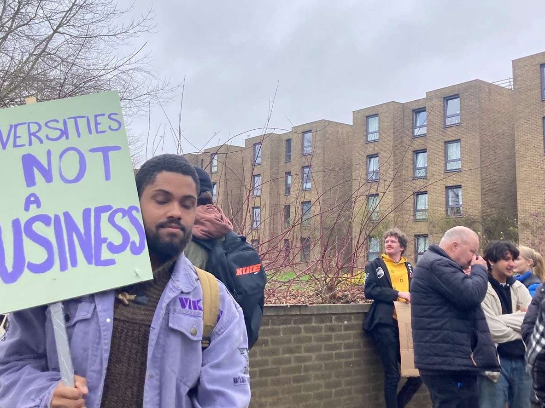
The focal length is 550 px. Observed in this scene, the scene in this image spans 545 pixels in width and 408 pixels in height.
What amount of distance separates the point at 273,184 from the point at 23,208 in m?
6.23

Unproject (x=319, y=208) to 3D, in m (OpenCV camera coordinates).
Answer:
(0.64, 0.06, 7.36)

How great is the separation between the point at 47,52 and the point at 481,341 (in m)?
9.69

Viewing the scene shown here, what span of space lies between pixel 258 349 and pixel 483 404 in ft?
6.81

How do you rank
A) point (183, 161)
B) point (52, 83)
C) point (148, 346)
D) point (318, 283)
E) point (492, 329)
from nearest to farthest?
point (148, 346)
point (183, 161)
point (492, 329)
point (318, 283)
point (52, 83)

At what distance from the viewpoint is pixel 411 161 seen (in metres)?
34.1

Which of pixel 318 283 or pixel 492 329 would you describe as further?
pixel 318 283

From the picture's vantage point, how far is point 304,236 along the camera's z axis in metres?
7.17

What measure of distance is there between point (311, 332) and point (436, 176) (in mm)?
27438

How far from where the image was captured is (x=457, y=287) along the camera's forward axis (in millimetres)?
3882

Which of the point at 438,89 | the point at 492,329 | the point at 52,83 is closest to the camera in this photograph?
the point at 492,329

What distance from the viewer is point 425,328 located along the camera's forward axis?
399cm

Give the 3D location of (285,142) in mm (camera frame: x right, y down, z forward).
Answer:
(939, -4267, 38575)

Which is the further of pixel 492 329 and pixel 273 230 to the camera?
pixel 273 230

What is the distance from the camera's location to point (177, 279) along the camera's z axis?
1.86 meters

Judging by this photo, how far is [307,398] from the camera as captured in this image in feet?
18.4

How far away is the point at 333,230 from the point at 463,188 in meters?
25.6

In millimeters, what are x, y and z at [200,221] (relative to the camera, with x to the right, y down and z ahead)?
(-454, 108, 3468)

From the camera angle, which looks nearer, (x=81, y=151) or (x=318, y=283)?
(x=81, y=151)

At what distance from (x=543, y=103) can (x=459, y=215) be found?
7.05 metres

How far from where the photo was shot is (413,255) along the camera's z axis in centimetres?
2879

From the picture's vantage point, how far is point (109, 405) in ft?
5.47

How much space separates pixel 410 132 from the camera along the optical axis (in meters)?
34.9
